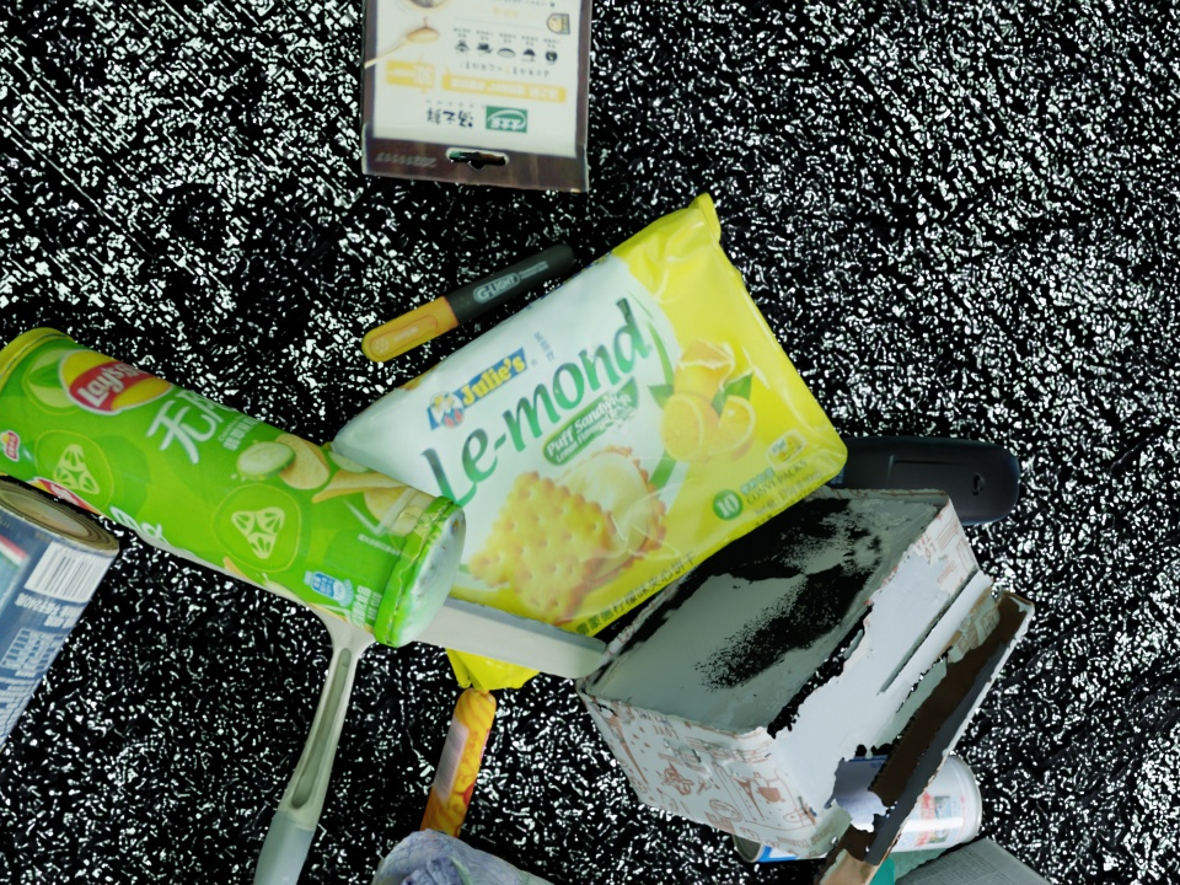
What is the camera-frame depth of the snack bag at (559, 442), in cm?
57.9
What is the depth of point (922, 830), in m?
0.613
